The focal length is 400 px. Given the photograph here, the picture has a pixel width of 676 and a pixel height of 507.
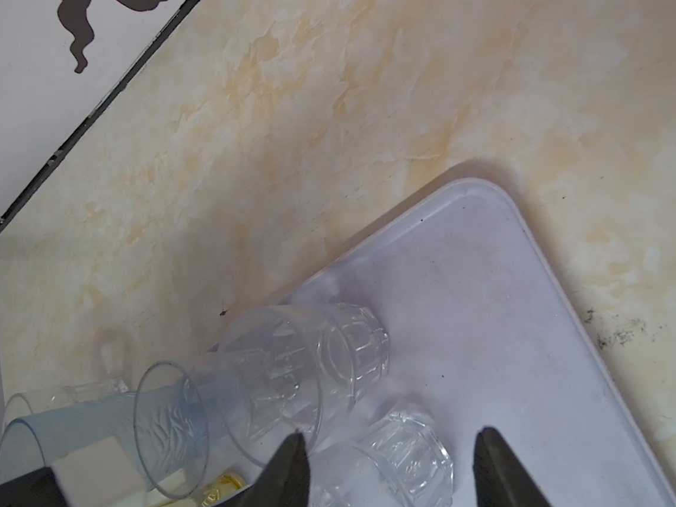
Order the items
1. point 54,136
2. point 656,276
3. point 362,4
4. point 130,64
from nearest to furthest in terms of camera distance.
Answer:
1. point 656,276
2. point 362,4
3. point 130,64
4. point 54,136

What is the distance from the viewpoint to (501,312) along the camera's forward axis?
24.0 cm

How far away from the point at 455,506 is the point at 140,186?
43.6cm

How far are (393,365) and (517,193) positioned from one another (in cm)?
14.2

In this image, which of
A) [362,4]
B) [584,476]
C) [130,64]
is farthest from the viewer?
[130,64]

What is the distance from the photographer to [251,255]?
37.9cm

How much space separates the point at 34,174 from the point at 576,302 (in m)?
0.778

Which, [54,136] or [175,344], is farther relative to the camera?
[54,136]

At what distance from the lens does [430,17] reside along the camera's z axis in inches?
10.48

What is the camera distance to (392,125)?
0.942 feet

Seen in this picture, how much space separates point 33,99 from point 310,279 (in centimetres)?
48.1

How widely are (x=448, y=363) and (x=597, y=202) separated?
132mm

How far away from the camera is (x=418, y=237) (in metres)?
0.273

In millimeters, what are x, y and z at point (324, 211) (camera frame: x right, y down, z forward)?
(-10, -33, 327)

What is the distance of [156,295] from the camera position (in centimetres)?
46.8

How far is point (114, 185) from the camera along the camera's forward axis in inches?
20.50

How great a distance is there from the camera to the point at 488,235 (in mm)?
243

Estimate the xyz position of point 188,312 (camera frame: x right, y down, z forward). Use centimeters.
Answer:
(-14.7, 5.4, 43.4)

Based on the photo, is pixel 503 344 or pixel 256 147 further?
pixel 256 147

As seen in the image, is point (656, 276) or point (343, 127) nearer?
point (656, 276)

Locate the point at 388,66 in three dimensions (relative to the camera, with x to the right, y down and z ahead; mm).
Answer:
(39, -132, 288)

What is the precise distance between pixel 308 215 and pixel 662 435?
0.881 feet

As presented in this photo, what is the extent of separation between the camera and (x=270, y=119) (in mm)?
362
